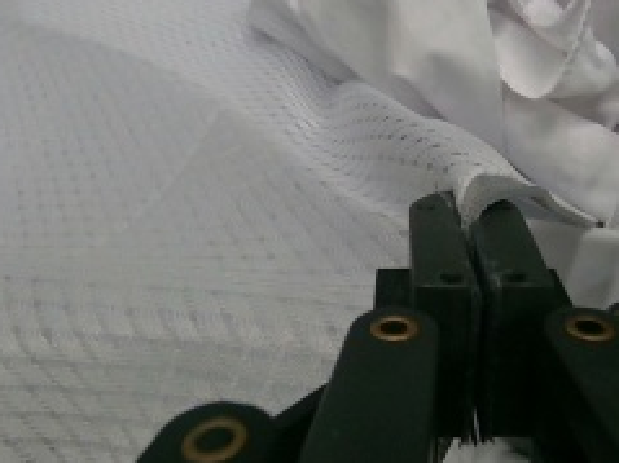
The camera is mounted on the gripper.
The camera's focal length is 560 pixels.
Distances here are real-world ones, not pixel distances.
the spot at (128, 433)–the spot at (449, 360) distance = 12.7 cm
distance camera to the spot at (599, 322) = 6.6 cm
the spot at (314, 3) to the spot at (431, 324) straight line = 20.7 cm
